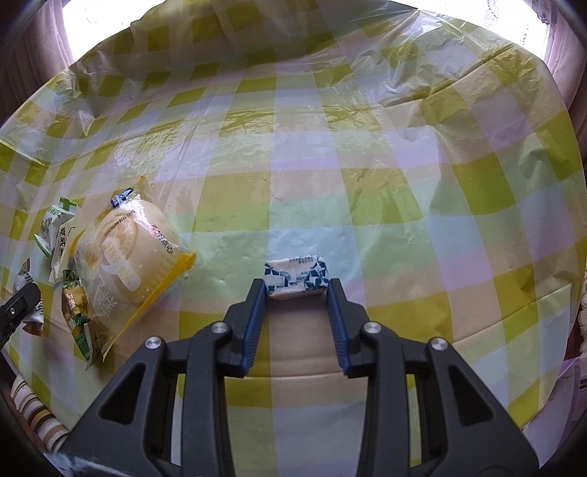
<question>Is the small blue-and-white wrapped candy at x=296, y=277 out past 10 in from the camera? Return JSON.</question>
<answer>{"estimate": false}</answer>
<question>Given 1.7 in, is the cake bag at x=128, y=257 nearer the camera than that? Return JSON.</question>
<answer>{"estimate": false}</answer>
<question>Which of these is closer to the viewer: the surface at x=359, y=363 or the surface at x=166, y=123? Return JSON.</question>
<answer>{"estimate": "surface at x=359, y=363"}</answer>
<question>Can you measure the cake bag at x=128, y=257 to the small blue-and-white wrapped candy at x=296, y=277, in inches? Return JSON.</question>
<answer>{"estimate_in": 3.7}</answer>
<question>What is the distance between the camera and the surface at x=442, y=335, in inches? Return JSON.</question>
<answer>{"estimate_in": 4.2}</answer>
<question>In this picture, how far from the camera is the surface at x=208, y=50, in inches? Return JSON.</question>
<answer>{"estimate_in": 12.4}</answer>
